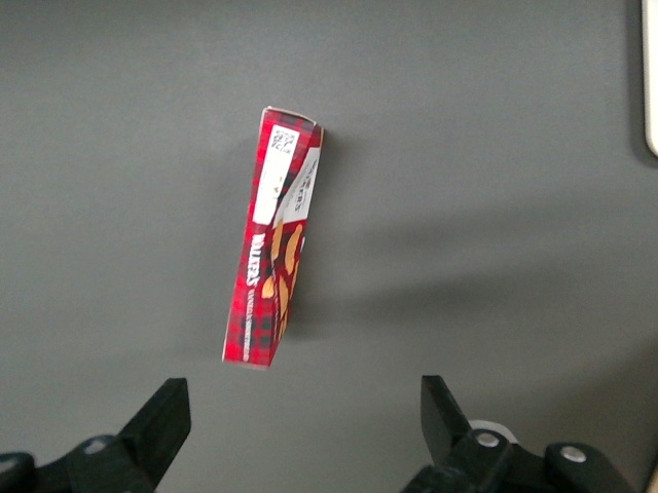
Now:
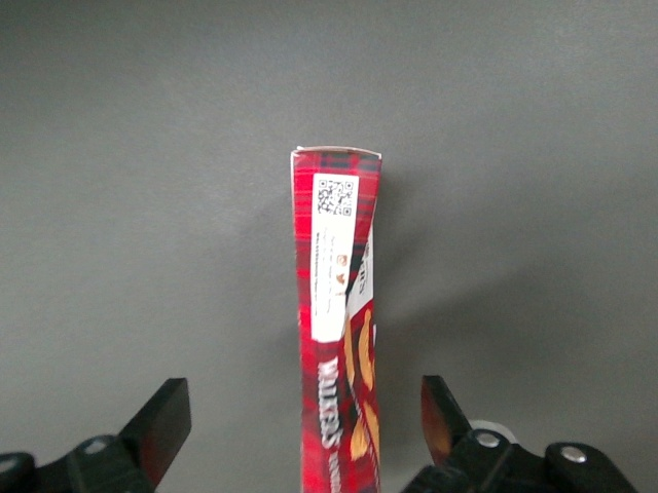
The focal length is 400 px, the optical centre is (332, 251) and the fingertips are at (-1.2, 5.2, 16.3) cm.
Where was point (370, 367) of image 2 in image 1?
[293, 262]
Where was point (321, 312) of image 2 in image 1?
[260, 205]
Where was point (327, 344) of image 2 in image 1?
[260, 225]
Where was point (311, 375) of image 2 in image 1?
[248, 241]
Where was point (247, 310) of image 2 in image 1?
[219, 207]
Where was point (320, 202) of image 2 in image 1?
[273, 142]
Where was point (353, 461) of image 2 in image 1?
[262, 298]
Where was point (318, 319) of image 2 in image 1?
[258, 209]
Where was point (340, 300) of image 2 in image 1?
[273, 201]
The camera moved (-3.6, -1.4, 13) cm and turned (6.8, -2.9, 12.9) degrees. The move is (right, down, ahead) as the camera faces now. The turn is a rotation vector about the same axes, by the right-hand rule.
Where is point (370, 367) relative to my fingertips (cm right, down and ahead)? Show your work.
Match in image 1: (293, 262)
Lens distortion: small
Corrected for the turn = (293, 262) rotated by (-6.8, 2.9, -12.9) degrees = (322, 316)
Shift in y = 316 - 367 = -51 px
Pixels from centre = 316 - 251 = 65 px
Depth = (focal length × move down - pixels from centre × move ahead) / shift = (400 × (-1.4) - 65 × 13) / (-51) = (-560 - 845) / (-51) = -1405 / (-51) = 27.5 cm
Right of the camera = (x - centre x) × depth / focal length = (370 - 332) × 27.5 / 400 = 2.6 cm
Down from the camera = (y - centre y) × depth / focal length = (367 - 251) × 27.5 / 400 = 8.0 cm
From the fingertips = (right, down, depth) - fingertips = (2.6, 8.0, 27.5) - (-1.2, 5.2, 16.3) = (3.8, 2.8, 11.2) cm
Between the fingers? no
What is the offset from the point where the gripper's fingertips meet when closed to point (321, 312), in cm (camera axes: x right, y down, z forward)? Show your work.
Match in image 1: (260, 205)
Lens distortion: small
Corrected for the turn = (260, 205) rotated by (-6.8, 2.9, -12.9) degrees = (278, 267)
Shift in y = 267 - 312 = -45 px
Pixels from centre = 267 - 251 = 16 px
Depth = (focal length × move down - pixels from centre × move ahead) / shift = (400 × (-1.4) - 16 × 13) / (-45) = (-560 - 208) / (-45) = -768 / (-45) = 17.1 cm
Right of the camera = (x - centre x) × depth / focal length = (321 - 332) × 17.1 / 400 = -0.5 cm
Down from the camera = (y - centre y) × depth / focal length = (312 - 251) × 17.1 / 400 = 2.6 cm
From the fingertips = (right, down, depth) - fingertips = (-0.5, 2.6, 17.1) - (-1.2, 5.2, 16.3) = (0.7, -2.6, 0.8) cm
Between the fingers? no
